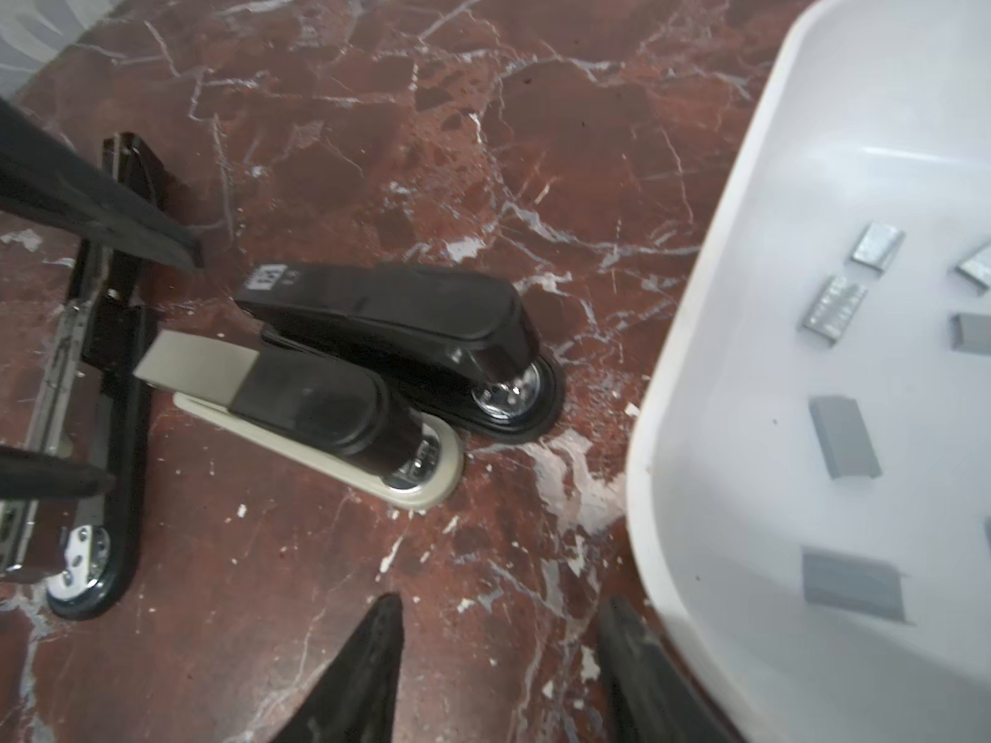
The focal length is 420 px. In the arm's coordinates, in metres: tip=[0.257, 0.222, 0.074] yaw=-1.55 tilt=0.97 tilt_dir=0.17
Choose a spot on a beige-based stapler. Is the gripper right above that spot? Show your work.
Beige-based stapler: at (313, 398)
Spot straight below the gripper: (526, 613)
Gap right in the picture ≈ -0.058 m
Gap up in the picture ≈ 0.057 m
Picture right, in the arm's axes = (cos(yaw), sin(yaw)) = (cos(-1.55), sin(-1.55)) = (0.021, -1.000)
Picture up, in the arm's axes = (-sin(yaw), cos(yaw)) = (1.000, 0.021)
Move = gap right × picture right + gap up × picture up = -0.058 × (0.021, -1.000) + 0.057 × (1.000, 0.021) = (0.056, 0.059) m
New position = tip + move = (0.257, 0.222) + (0.056, 0.059) = (0.313, 0.281) m
Length of the move = √(0.056² + 0.059²) = 0.081 m
Lined up (within 0.02 m)? 0.081 ≥ 0.02, so no
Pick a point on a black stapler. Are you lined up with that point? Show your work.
Black stapler: at (405, 314)
Spot straight below the gripper: (526, 613)
Gap right in the picture ≈ -0.029 m
Gap up in the picture ≈ 0.083 m
Picture right, in the arm's axes = (cos(yaw), sin(yaw)) = (cos(-1.55), sin(-1.55)) = (0.021, -1.000)
Picture up, in the arm's axes = (-sin(yaw), cos(yaw)) = (1.000, 0.021)
Move = gap right × picture right + gap up × picture up = -0.029 × (0.021, -1.000) + 0.083 × (1.000, 0.021) = (0.082, 0.031) m
New position = tip + move = (0.257, 0.222) + (0.082, 0.031) = (0.339, 0.253) m
Length of the move = √(0.082² + 0.031²) = 0.088 m
Lined up (within 0.02 m)? 0.088 ≥ 0.02, so no
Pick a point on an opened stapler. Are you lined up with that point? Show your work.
Opened stapler: at (121, 398)
Spot straight below the gripper: (526, 613)
Gap right in the picture ≈ -0.204 m
Gap up in the picture ≈ 0.092 m
Picture right, in the arm's axes = (cos(yaw), sin(yaw)) = (cos(-1.55), sin(-1.55)) = (0.021, -1.000)
Picture up, in the arm's axes = (-sin(yaw), cos(yaw)) = (1.000, 0.021)
Move = gap right × picture right + gap up × picture up = -0.204 × (0.021, -1.000) + 0.092 × (1.000, 0.021) = (0.088, 0.206) m
New position = tip + move = (0.257, 0.222) + (0.088, 0.206) = (0.345, 0.428) m
Length of the move = √(0.088² + 0.206²) = 0.224 m
Lined up (within 0.02 m)? 0.224 ≥ 0.02, so no
